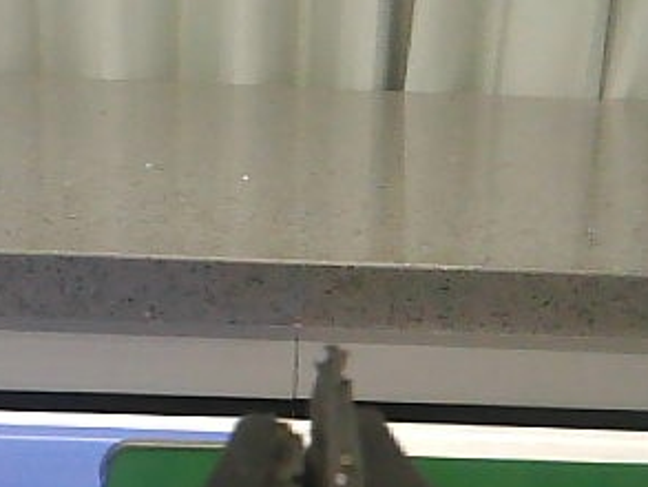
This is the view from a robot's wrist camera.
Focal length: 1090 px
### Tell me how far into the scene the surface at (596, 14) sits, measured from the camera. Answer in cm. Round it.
111 centimeters

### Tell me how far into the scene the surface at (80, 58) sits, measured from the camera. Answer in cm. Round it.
111 centimeters

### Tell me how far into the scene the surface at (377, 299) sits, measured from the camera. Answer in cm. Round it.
60 centimeters

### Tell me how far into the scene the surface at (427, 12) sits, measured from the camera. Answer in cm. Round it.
109 centimeters

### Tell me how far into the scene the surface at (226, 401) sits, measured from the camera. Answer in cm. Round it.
62 centimeters

